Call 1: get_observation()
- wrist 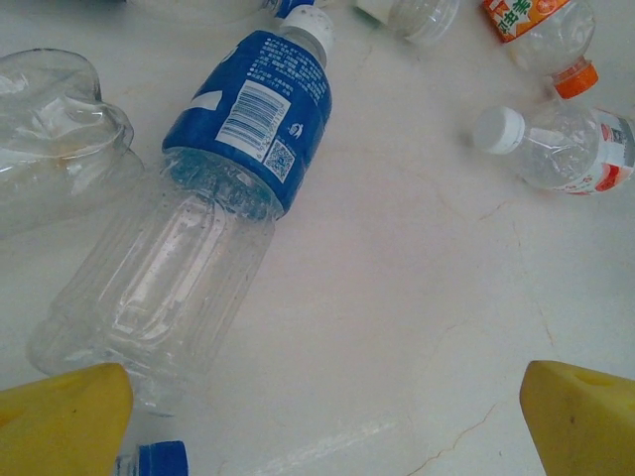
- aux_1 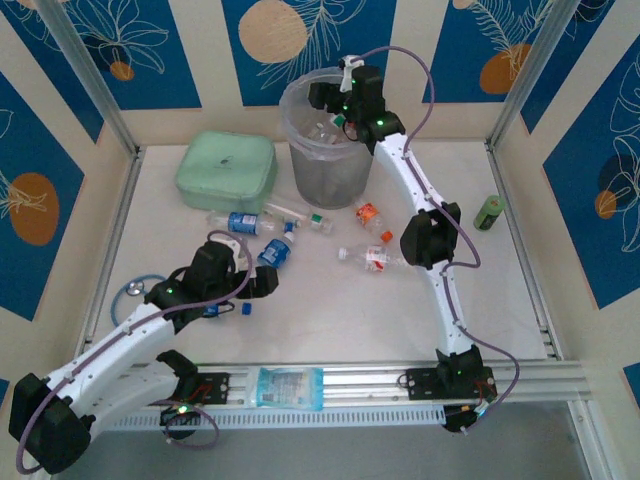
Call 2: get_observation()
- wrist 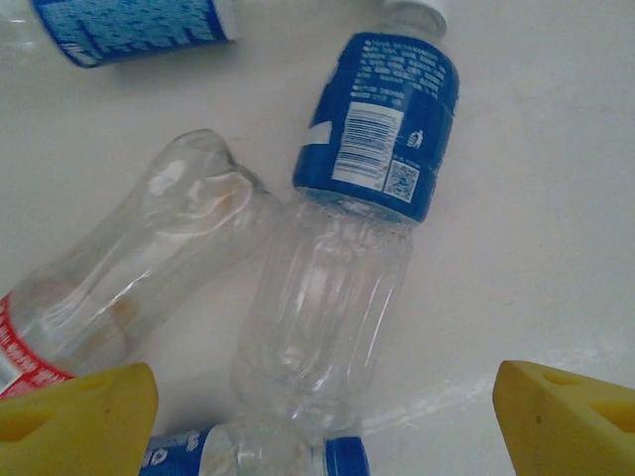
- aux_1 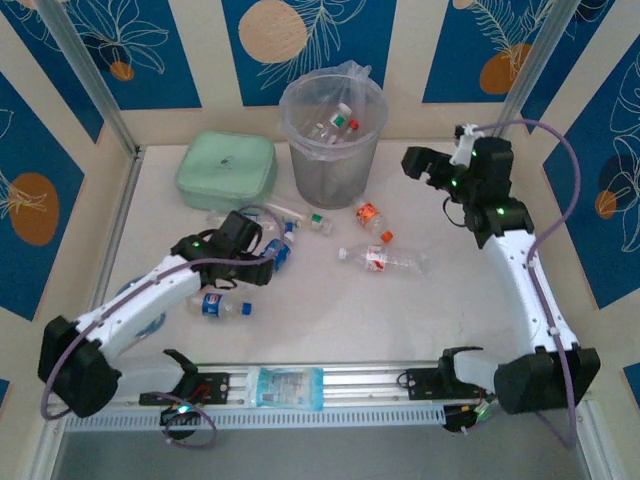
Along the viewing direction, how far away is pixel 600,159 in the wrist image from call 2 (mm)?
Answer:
The camera sees pixel 600,159 in the wrist image from call 2 at a depth of 209 millimeters.
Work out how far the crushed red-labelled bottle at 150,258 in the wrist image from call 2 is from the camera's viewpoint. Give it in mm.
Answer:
Relative to the camera, the crushed red-labelled bottle at 150,258 in the wrist image from call 2 sits at a depth of 165 millimeters.
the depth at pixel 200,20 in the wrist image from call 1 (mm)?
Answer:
Looking through the camera, pixel 200,20 in the wrist image from call 1 is about 225 millimeters away.
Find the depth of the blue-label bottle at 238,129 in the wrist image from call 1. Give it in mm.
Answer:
The distance between the camera and the blue-label bottle at 238,129 in the wrist image from call 1 comes out to 156 millimeters.
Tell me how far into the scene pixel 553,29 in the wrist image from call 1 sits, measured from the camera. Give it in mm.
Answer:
Measured from the camera, pixel 553,29 in the wrist image from call 1 is 306 millimeters away.
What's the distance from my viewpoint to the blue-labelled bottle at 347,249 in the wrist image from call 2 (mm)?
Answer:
From the lens, the blue-labelled bottle at 347,249 in the wrist image from call 2 is about 161 millimeters away.
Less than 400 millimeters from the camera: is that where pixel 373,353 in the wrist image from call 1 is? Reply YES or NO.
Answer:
YES
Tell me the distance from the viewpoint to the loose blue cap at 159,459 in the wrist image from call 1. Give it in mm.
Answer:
The distance between the lens and the loose blue cap at 159,459 in the wrist image from call 1 is 146 millimeters.
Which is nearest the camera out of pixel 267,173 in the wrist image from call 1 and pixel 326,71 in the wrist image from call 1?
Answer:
Weighing pixel 267,173 in the wrist image from call 1 against pixel 326,71 in the wrist image from call 1 for camera distance, the nearer is pixel 267,173 in the wrist image from call 1.
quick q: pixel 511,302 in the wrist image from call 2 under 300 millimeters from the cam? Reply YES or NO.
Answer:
YES
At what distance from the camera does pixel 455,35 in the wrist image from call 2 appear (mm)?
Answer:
Pixel 455,35 in the wrist image from call 2 lies at roughly 213 millimeters from the camera.
